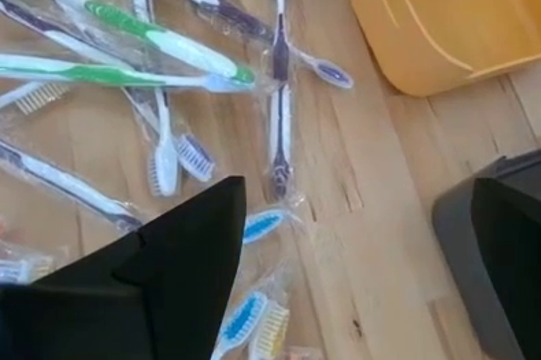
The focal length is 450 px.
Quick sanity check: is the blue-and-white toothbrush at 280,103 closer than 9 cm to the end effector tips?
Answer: No
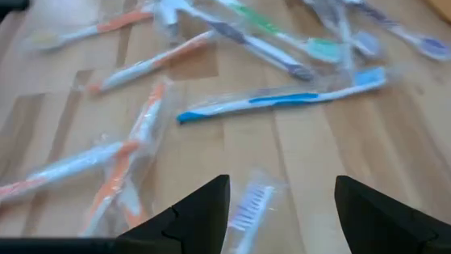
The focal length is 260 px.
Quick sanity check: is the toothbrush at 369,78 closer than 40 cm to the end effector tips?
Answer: Yes
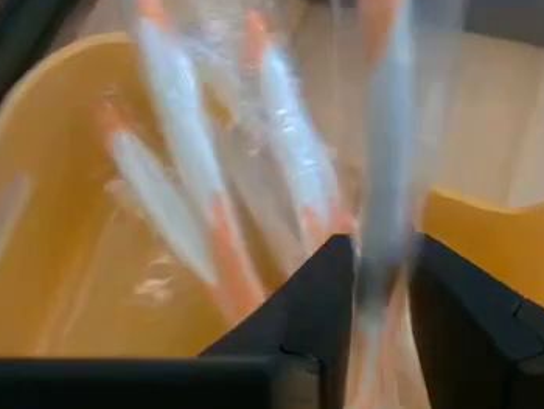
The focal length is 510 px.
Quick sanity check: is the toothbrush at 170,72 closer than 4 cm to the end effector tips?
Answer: No
